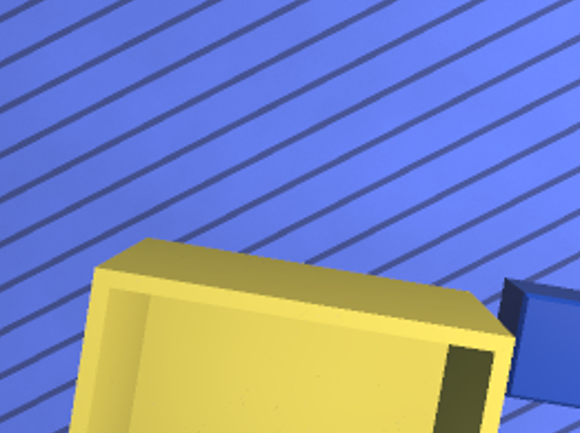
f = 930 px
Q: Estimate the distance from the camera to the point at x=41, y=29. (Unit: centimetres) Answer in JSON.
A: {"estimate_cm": 31.6}
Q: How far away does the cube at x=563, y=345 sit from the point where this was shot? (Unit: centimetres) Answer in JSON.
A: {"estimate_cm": 28.6}
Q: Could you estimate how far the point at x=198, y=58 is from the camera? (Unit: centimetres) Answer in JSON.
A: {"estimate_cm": 31.5}
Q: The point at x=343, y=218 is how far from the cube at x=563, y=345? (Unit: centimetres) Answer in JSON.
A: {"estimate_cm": 8.4}
